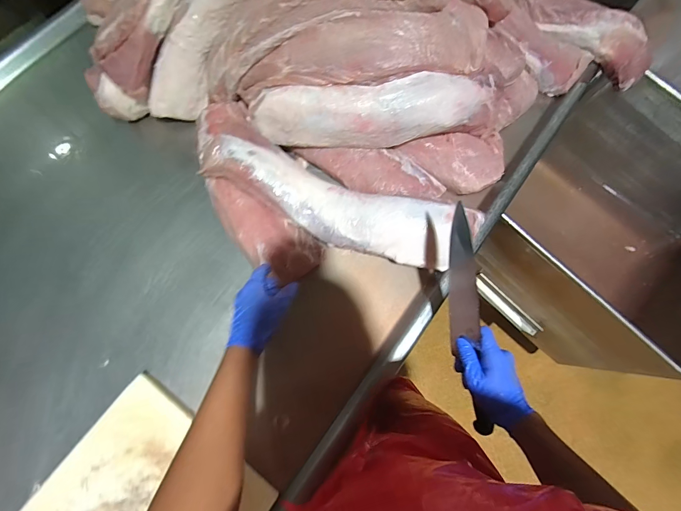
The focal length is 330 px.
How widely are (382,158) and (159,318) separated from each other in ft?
1.721

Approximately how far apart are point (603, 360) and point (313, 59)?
1.136 meters

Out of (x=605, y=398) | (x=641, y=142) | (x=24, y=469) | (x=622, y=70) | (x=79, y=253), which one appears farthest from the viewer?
(x=605, y=398)

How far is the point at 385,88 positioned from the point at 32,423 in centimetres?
83.8

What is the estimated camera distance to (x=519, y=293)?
104.2 centimetres

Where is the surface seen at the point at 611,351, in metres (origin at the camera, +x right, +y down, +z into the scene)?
(0.757, 0.267, 0.922)

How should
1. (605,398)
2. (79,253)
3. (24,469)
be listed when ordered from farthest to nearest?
(605,398)
(79,253)
(24,469)

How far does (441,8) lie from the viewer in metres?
0.572

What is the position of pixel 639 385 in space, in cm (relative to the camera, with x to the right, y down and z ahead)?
(123.1, 53.8, 135.9)

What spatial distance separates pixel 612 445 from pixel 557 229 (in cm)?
89.5

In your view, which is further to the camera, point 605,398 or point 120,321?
point 605,398

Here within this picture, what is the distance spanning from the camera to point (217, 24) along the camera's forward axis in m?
0.630

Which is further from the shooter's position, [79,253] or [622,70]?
[622,70]

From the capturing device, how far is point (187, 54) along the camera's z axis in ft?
2.123

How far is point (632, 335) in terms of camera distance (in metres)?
0.757

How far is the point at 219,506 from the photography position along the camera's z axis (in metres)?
0.319

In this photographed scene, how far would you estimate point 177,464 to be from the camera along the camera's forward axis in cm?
32.9

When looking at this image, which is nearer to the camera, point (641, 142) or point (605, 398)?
point (641, 142)

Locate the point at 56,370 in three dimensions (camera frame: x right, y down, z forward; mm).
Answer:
(-502, 204, 584)

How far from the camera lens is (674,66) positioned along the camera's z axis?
1.049 m

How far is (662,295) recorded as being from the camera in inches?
44.90

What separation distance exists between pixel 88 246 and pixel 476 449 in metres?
0.808

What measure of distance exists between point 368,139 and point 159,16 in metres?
0.446
